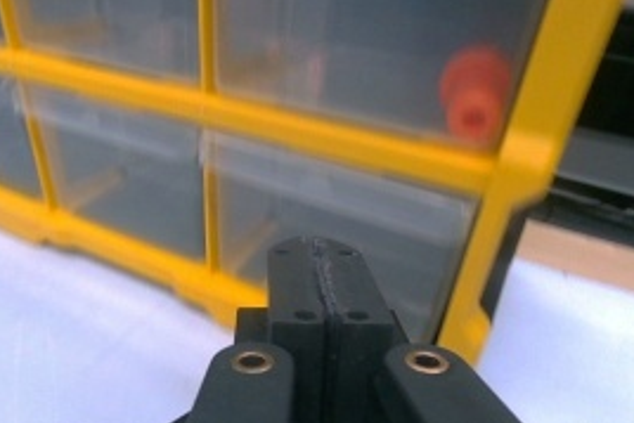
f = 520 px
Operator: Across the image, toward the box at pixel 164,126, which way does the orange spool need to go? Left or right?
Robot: Left
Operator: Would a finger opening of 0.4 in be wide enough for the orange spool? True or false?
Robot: False
